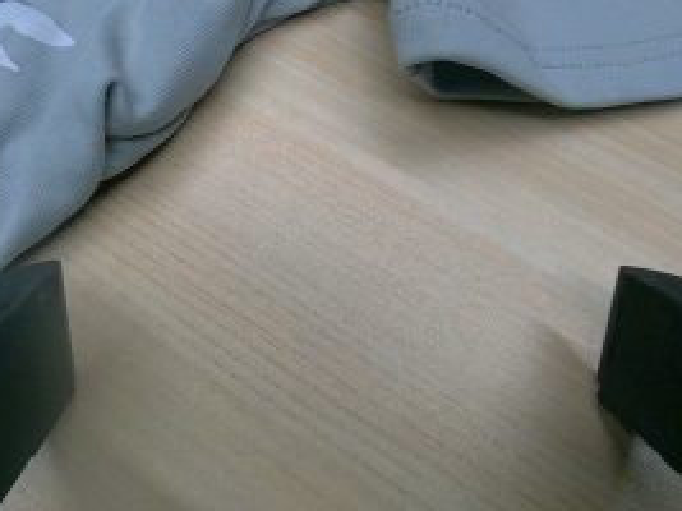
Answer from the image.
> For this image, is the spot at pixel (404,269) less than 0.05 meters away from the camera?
no
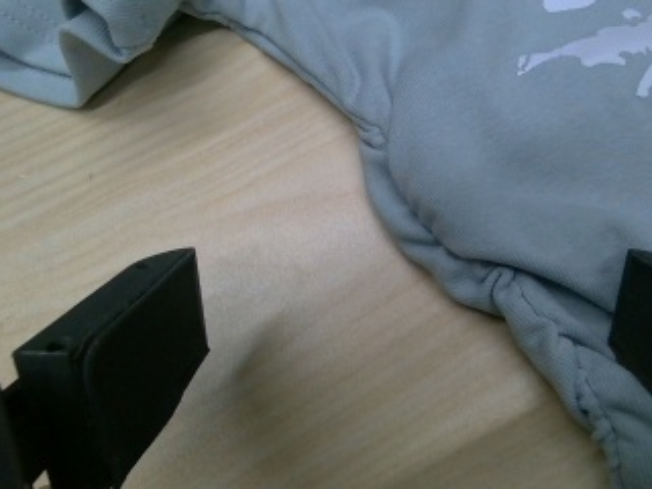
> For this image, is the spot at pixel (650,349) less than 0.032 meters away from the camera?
no
